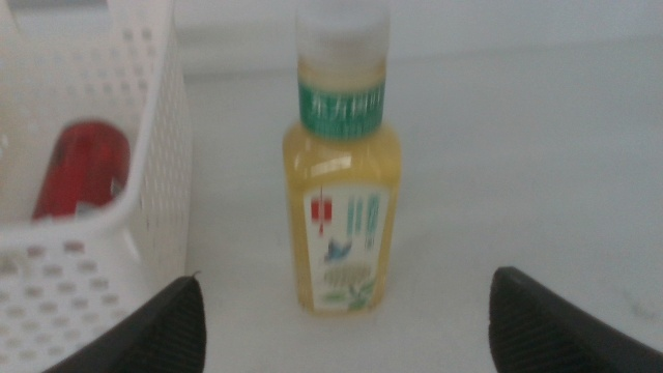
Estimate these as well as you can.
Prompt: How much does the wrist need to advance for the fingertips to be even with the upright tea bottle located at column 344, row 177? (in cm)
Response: Estimated 11.2 centimeters.

